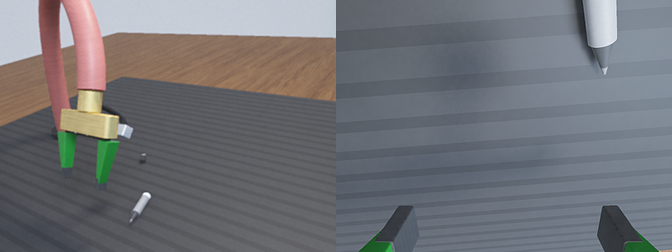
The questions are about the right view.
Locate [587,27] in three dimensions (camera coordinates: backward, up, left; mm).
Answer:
(-122, 57, -49)

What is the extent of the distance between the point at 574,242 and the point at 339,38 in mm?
445

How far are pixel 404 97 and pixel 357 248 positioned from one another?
34.7 cm

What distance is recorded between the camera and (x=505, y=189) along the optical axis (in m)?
0.26

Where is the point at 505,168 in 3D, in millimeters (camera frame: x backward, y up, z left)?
(-227, -46, -2)

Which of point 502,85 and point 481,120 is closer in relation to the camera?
point 502,85

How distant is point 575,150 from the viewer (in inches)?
8.39

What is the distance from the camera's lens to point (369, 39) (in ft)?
0.43

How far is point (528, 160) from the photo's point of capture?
0.22 meters

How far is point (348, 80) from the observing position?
0.484 ft

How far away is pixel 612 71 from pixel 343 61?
186mm

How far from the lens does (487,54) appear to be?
0.14 metres

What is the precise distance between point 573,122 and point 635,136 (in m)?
0.07

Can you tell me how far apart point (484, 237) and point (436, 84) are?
29.8 centimetres

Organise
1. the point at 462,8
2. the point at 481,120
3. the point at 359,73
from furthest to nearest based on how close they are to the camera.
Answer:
the point at 481,120, the point at 359,73, the point at 462,8

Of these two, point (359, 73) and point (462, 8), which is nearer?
point (462, 8)

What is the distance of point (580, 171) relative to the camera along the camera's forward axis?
9.40 inches

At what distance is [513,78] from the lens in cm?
15.4

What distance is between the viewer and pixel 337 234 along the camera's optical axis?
314mm

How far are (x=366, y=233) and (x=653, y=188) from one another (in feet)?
1.35

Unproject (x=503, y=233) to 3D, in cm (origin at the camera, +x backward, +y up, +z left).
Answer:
(-34.6, -17.5, 0.1)

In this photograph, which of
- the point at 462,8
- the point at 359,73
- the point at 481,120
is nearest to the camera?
the point at 462,8
